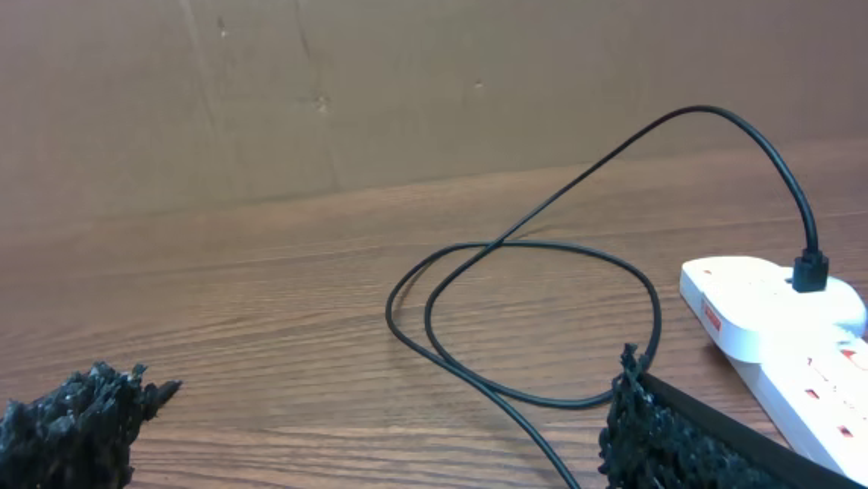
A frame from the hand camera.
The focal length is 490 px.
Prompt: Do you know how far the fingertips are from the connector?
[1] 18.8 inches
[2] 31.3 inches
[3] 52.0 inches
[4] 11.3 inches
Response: 4

